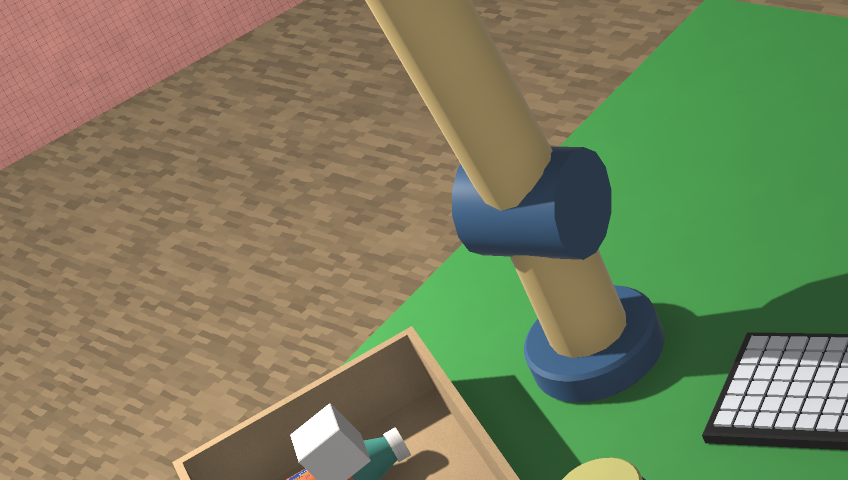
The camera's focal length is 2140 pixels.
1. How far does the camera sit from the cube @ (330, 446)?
Roughly 6.3 ft from the viewpoint.
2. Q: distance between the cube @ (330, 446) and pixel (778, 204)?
It's about 1.7 ft.
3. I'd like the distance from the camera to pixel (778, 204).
I'd estimate 6.9 ft.
